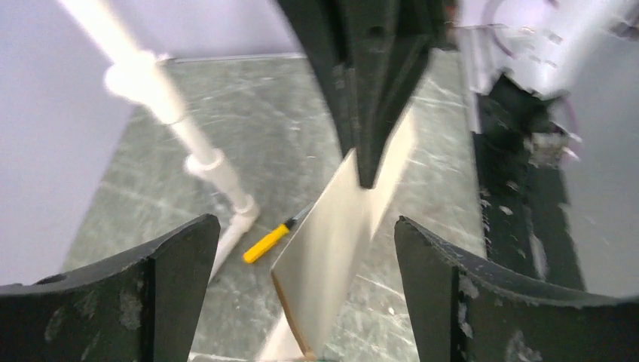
Weighing pixel (123,75) against pixel (187,277) for camera distance, the nearer is pixel (187,277).
Going straight from pixel (68,291) to pixel (321,59) covers 11.5 centimetres.
Looking at pixel (68,291) and pixel (240,89), what sits nearer the lens is pixel (68,291).
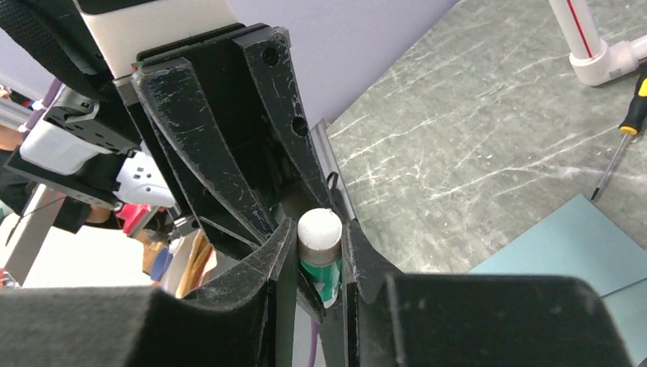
Weighing pixel (447,25) against pixel (587,211) for camera distance, the nearer is pixel (587,211).
Going straight from pixel (249,165) to pixel (545,186) covers 35.2 centimetres.
Looking at pixel (511,155) and pixel (272,118), what sits nearer the lens is pixel (272,118).
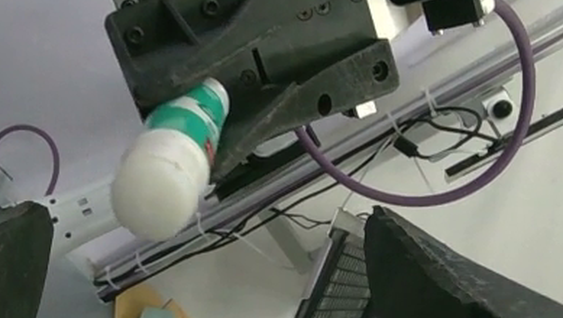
Going straight from pixel (311,258) to pixel (265,101) covers 81.9 centimetres.
Looking at pixel (180,250) and pixel (265,101), what sits nearer the lens is pixel (265,101).
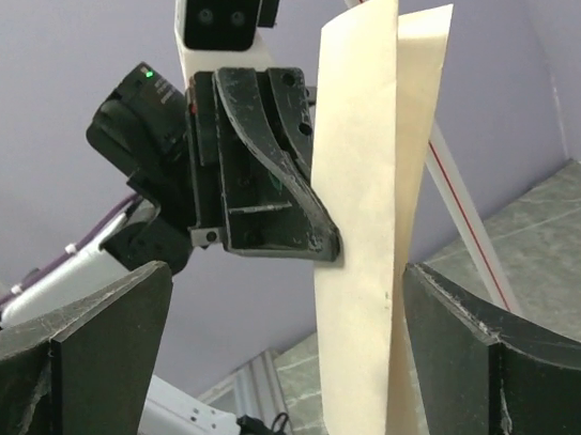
Going straight from pixel (433,374) to pixel (124,266) covers 31.7 centimetres.
Looking at pixel (26,258) and pixel (294,344), what sits nearer the lens is pixel (26,258).
